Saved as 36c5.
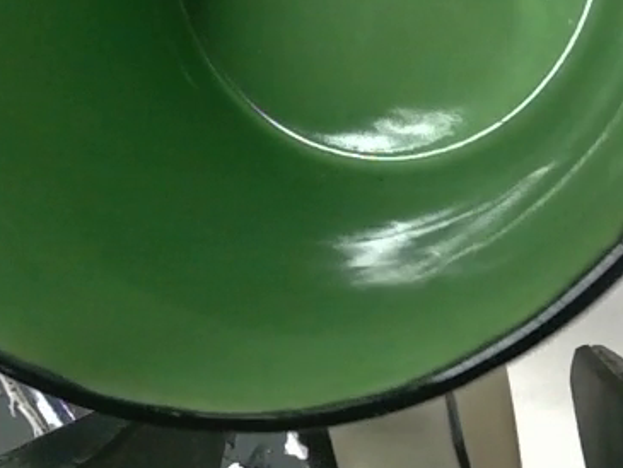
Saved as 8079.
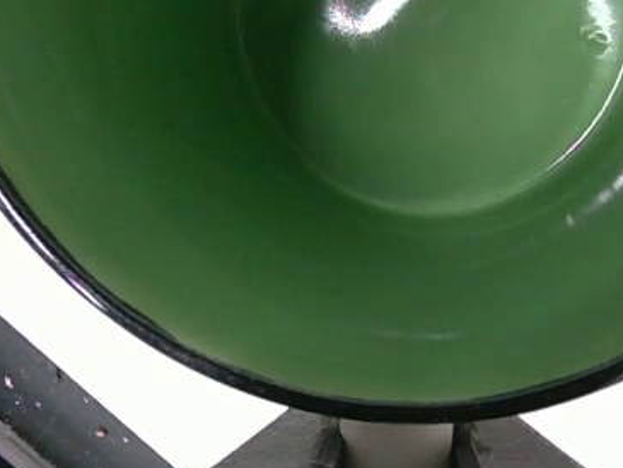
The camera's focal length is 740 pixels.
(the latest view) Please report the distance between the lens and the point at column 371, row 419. Around 3.1 inches
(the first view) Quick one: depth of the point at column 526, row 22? Around 5.8 inches
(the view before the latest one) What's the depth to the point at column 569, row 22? Around 5.6 inches
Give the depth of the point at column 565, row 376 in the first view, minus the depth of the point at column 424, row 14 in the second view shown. 1.5 inches
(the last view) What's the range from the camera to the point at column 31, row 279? Around 8.5 inches
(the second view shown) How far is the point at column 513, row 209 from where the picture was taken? Around 5.0 inches
